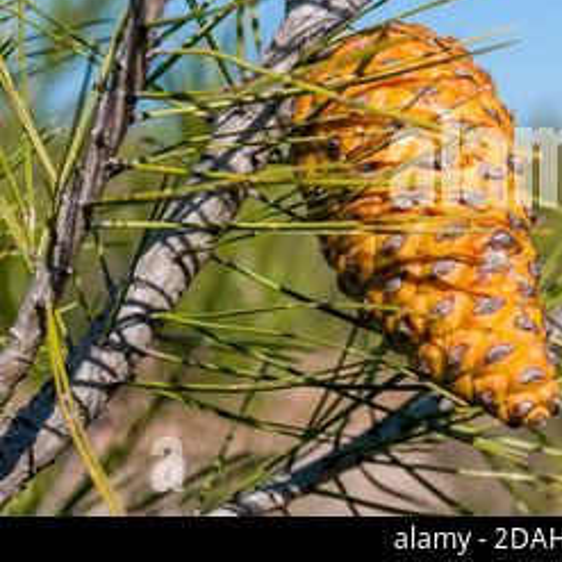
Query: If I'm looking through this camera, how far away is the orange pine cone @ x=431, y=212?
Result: It's about 16.8 inches away.
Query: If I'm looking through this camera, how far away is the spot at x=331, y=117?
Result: It's about 16.7 inches away.
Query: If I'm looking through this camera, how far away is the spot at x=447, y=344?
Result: It's about 16.7 inches away.
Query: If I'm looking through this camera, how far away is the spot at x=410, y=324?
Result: It's about 17.0 inches away.
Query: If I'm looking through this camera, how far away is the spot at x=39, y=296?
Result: It's about 16.5 inches away.
